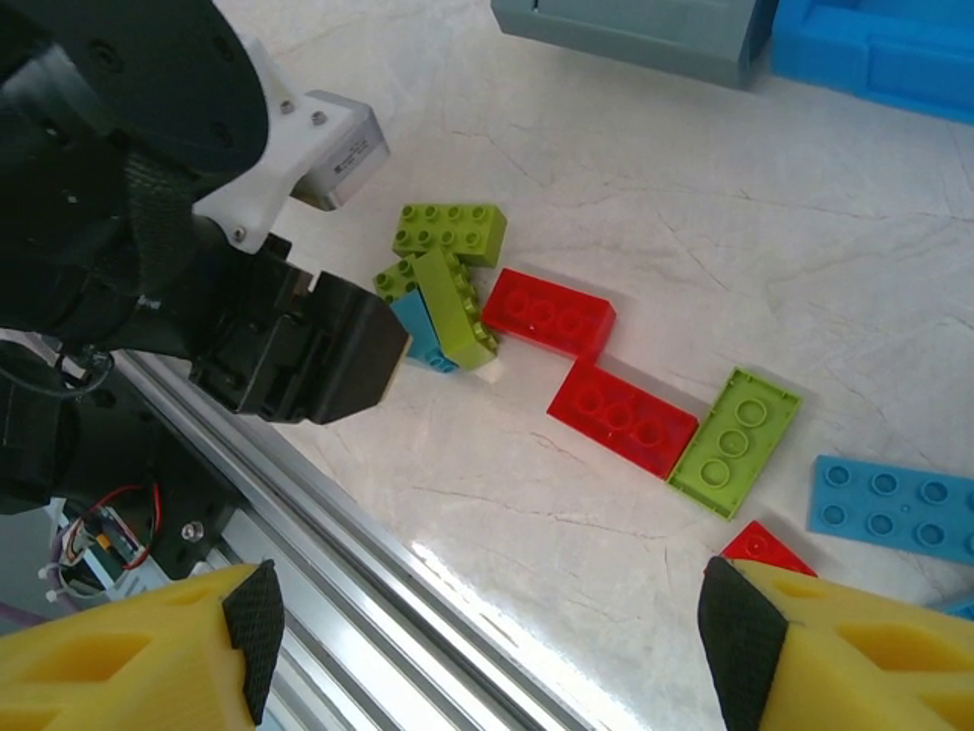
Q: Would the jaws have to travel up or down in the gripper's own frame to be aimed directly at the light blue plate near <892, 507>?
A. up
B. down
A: B
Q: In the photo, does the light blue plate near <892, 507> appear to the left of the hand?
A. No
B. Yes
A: A
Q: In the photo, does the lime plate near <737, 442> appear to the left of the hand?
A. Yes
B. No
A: B
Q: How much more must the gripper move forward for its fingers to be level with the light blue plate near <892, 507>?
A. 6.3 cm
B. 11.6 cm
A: B
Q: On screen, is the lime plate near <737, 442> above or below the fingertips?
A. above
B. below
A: A
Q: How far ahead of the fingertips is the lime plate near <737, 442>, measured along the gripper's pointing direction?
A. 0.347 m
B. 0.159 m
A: B
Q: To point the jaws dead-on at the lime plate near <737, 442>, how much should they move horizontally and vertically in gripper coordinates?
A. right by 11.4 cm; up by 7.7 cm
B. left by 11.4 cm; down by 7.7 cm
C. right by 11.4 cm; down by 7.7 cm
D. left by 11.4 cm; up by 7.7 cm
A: C
